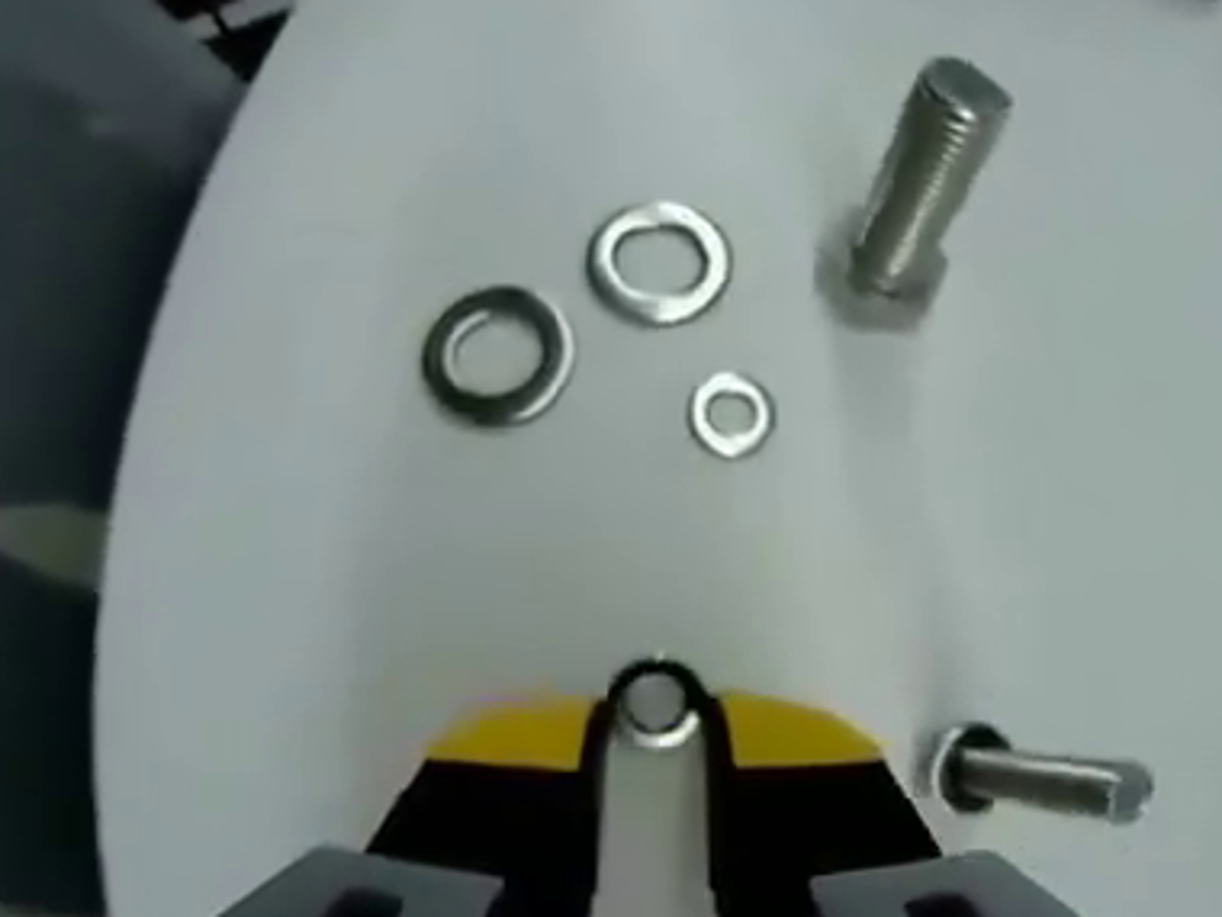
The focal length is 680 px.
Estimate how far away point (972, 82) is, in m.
0.104
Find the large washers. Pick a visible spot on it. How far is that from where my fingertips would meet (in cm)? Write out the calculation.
Where the fingertips would meet: pixel (650, 714), depth ≈ 12.5 cm
Large washers: pixel (664, 265), depth ≈ 16.8 cm
Forward = object depth − fingertip depth = 16.8 − 12.5 = 4.3 cm
Right of the fingertips ≈ 0.4 cm
Down from the fingertips ≈ -9.6 cm
Total distance = √(forward² + right² + down²) = √(4.3² + 0.4² + (-9.6)²) = 10.5 cm
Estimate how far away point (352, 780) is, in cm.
12.0
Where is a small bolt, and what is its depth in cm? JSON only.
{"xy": [1040, 783], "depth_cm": 8.4}
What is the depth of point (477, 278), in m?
0.169
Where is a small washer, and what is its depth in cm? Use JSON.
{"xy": [654, 706], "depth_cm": 12.6}
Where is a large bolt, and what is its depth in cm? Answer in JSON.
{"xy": [918, 188], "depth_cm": 12.2}
